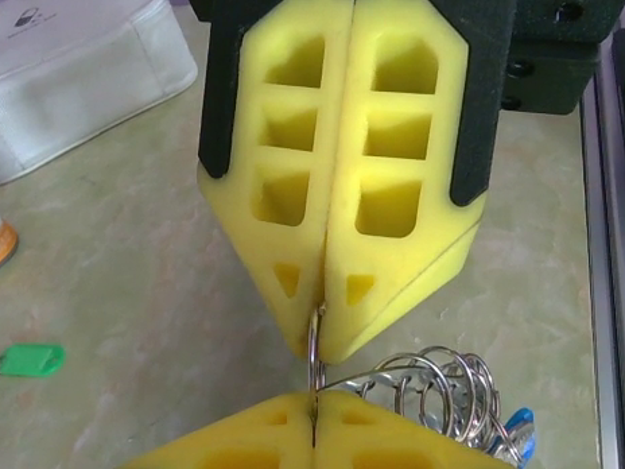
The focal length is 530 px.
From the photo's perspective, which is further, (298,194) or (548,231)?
(548,231)

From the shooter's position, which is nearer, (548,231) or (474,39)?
(474,39)

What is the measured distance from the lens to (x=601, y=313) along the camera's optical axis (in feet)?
0.91

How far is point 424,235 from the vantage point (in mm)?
88

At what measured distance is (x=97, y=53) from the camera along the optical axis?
48.1 cm

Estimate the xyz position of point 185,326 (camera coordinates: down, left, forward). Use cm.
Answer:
(5.8, 8.0, 33.3)

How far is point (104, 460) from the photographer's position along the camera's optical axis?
283 mm

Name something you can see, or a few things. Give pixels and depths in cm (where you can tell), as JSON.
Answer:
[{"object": "keyring", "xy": [313, 369]}, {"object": "green-tagged key", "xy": [28, 361], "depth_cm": 33.7}]

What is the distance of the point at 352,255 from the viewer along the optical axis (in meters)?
0.09

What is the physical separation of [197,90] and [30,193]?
0.19 meters

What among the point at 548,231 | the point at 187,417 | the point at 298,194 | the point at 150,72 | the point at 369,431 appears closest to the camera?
the point at 369,431

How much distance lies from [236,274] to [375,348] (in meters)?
0.11

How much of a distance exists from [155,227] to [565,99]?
1.084 feet

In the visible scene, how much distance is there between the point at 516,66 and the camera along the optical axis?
130 mm

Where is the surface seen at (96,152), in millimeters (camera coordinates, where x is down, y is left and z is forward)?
(-78, 208, 504)

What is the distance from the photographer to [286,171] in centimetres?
9.3

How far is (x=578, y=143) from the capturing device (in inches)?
14.35

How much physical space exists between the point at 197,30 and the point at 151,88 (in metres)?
0.17
